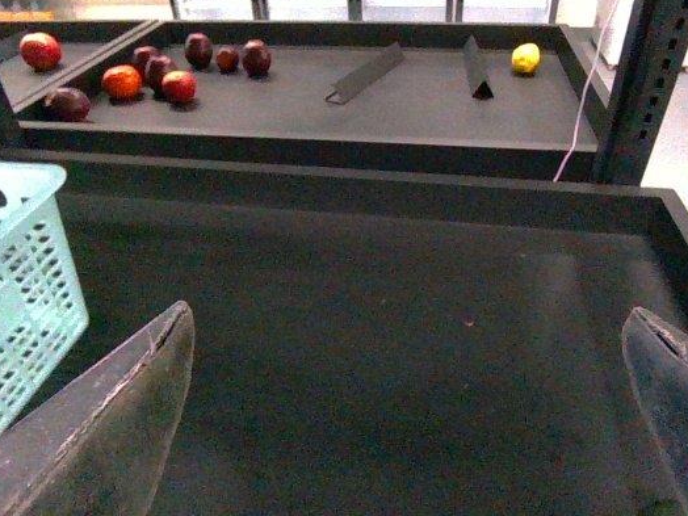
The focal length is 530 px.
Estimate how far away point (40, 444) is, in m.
0.06
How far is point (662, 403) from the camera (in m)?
0.09
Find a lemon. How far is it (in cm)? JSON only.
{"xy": [525, 55], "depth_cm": 129.4}
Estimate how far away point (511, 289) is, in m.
0.69
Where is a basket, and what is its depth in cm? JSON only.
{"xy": [5, 281], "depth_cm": 45.7}
